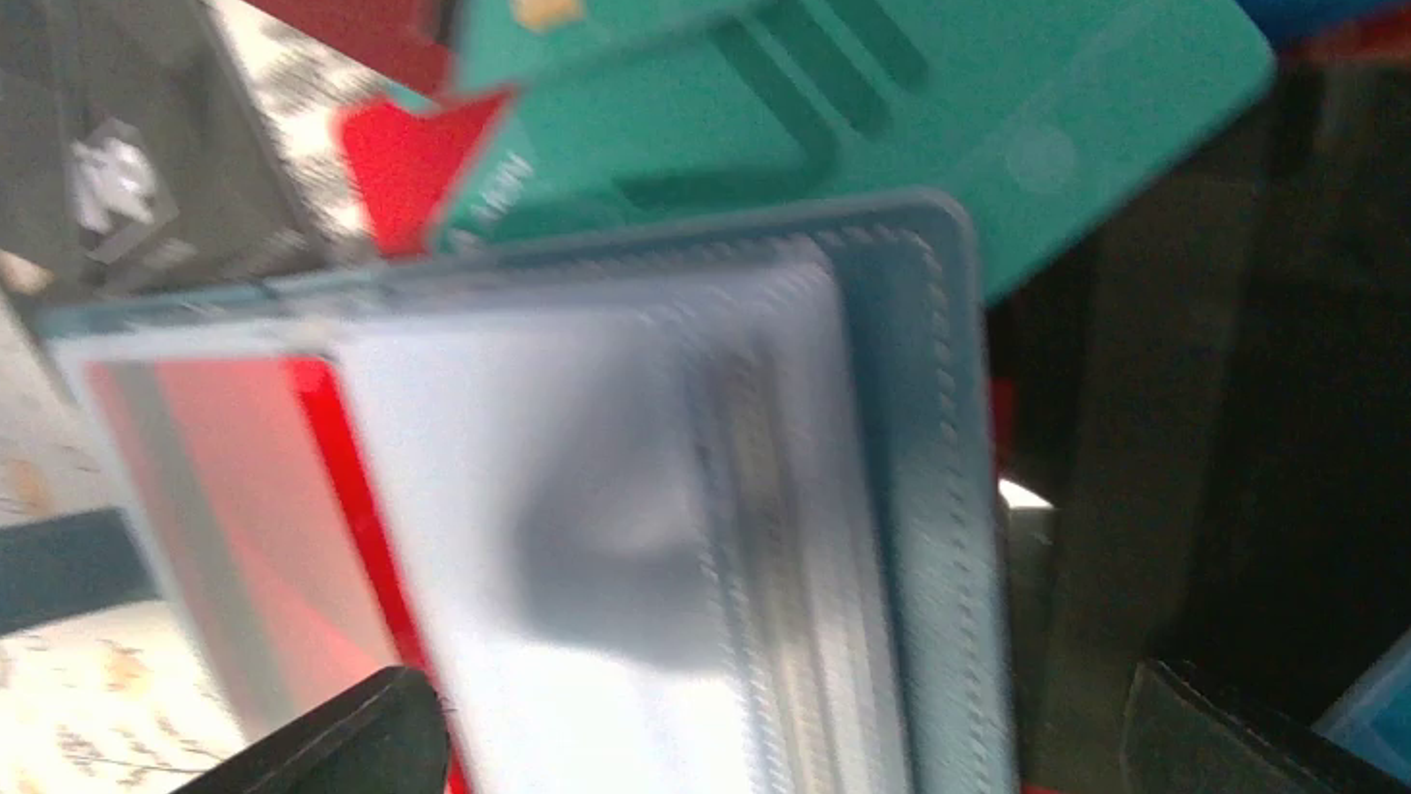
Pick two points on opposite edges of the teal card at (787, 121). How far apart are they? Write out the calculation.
Real size ≈ 7.7 cm
Endpoints: (506, 121), (1226, 121)
Size in pixels = 1226 - 506 = 720 px
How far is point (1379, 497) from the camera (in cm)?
7.9
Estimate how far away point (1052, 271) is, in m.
0.083
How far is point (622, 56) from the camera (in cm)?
9.0
